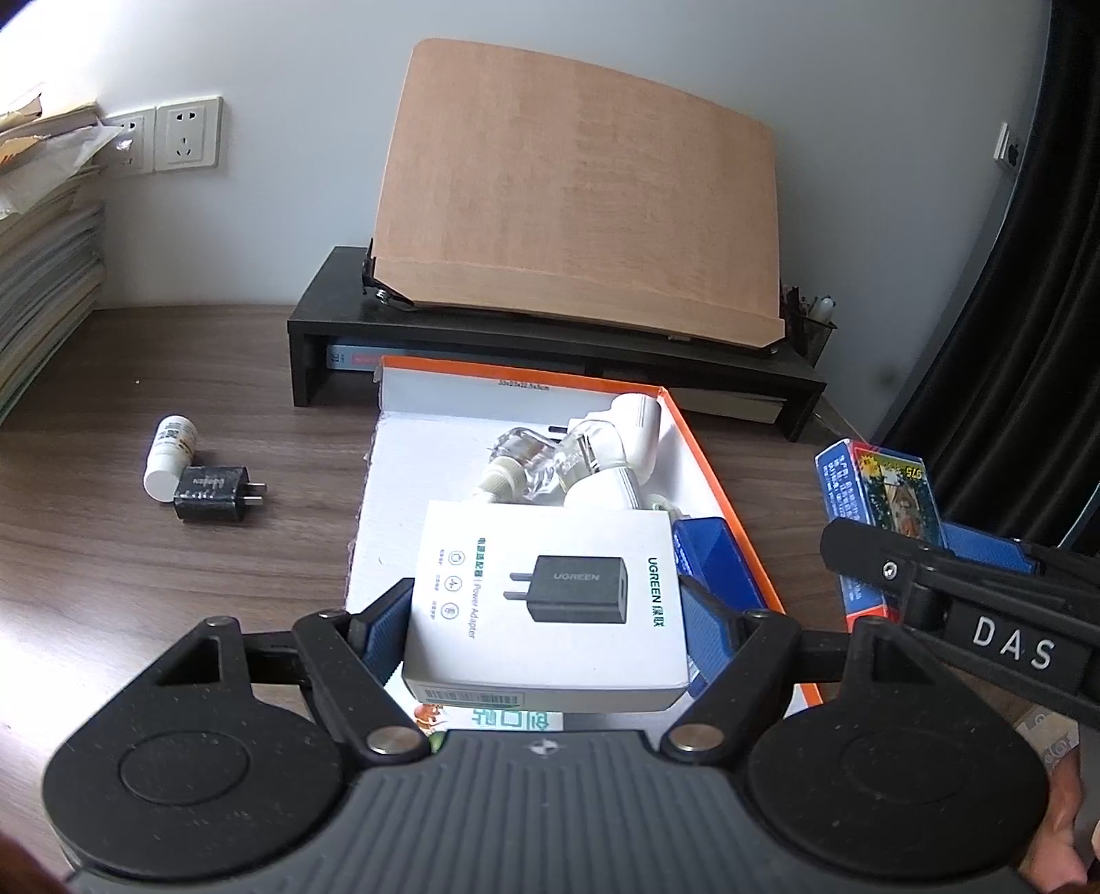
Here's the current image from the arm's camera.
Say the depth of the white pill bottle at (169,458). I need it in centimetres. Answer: 26.5 cm or so.
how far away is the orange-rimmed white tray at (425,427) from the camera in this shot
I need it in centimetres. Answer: Its depth is about 38.5 cm.
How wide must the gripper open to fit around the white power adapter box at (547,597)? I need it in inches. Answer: Roughly 2.8 in.
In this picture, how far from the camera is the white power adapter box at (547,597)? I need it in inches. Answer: The depth is 5.2 in.
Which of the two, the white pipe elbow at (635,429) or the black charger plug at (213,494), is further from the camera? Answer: My answer is the white pipe elbow.
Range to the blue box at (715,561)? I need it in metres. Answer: Depth: 0.262 m.
